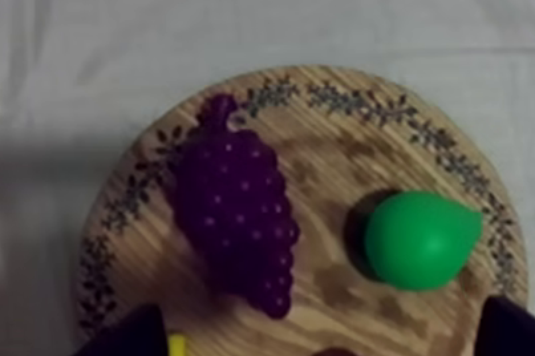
Is the green pear neither left of the centre nor in the exact middle of the photo?

Yes.

With columns numbered from the right edge, is the column shift that would bring the green pear to the centre positive or negative?

Positive.

